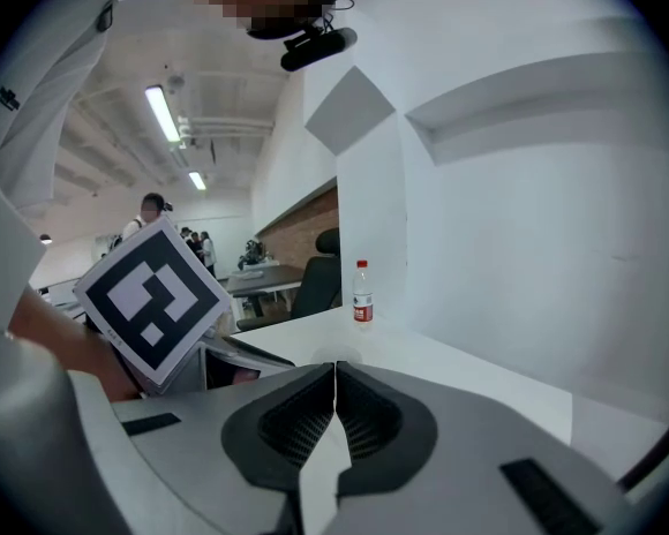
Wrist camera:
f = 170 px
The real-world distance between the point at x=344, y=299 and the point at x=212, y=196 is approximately 4.846 m.
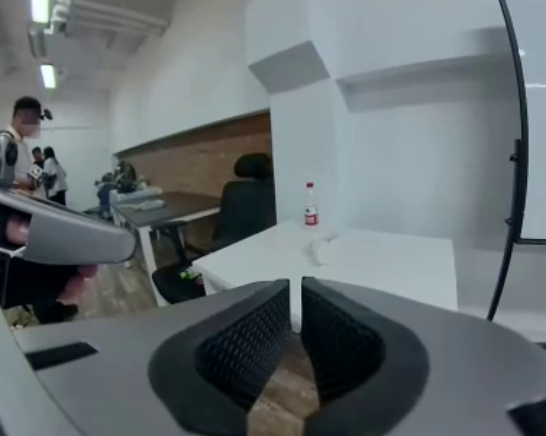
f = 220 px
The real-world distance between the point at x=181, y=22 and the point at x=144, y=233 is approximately 1.992 m.
